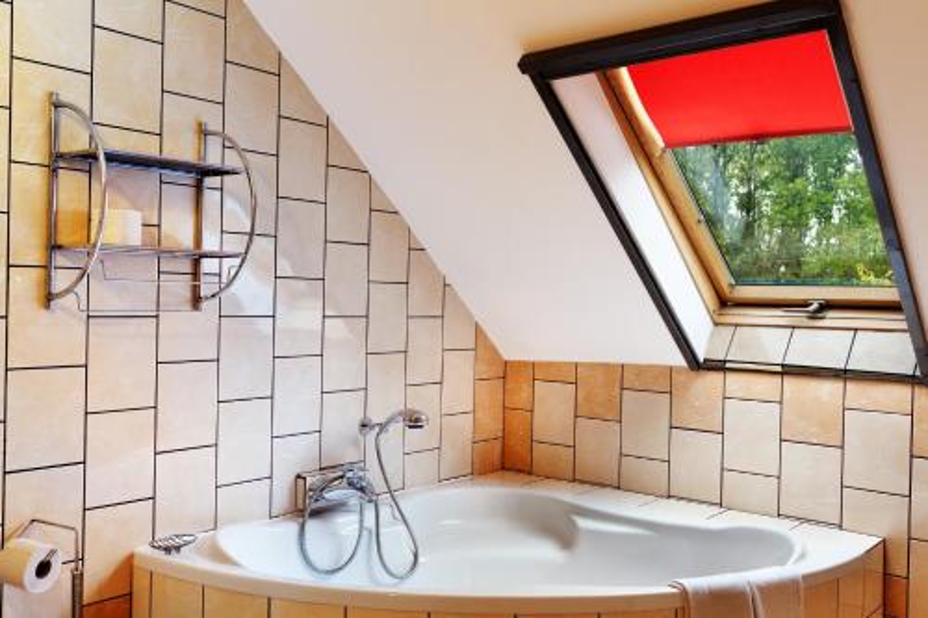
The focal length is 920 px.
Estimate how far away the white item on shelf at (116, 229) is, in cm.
222.1
